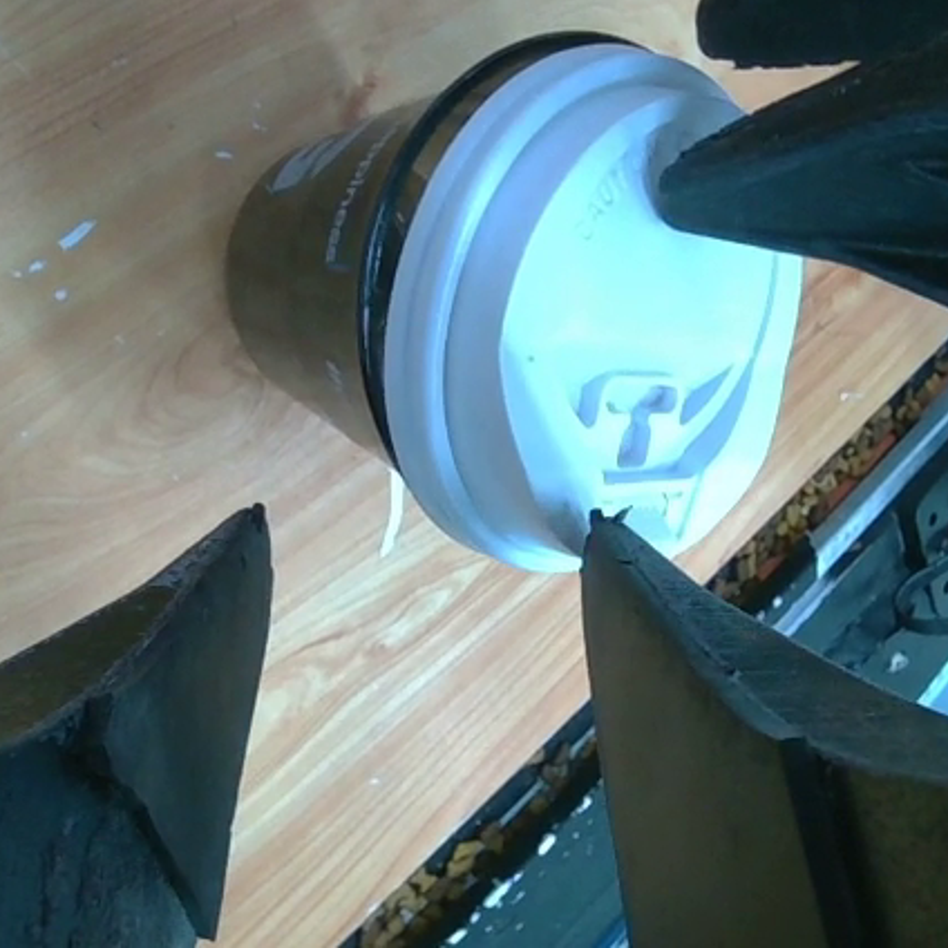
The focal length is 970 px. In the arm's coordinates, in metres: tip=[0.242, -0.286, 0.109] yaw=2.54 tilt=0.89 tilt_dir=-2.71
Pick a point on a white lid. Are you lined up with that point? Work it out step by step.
White lid: pixel (586, 327)
Where the gripper would land if lowered vertically: (205, 434)
Offset right in the image ≈ 0.021 m
Offset up in the image ≈ 0.033 m
Image right, in the arm's axes = (cos(yaw), sin(yaw)) = (cos(2.54), sin(2.54)) = (-0.824, 0.566)
Image up, in the arm's axes = (-sin(yaw), cos(yaw)) = (-0.566, -0.824)
Move = offset right × image right + offset up × image up = 0.021 × (-0.824, 0.566) + 0.033 × (-0.566, -0.824) = (-0.036, -0.015) m
New position = tip + move = (0.242, -0.286) + (-0.036, -0.015) = (0.206, -0.301) m
Length of the move = √((-0.036)² + (-0.015)²) = 0.039 m
Lined up (within 0.02 m)? 0.039 ≥ 0.02, so no
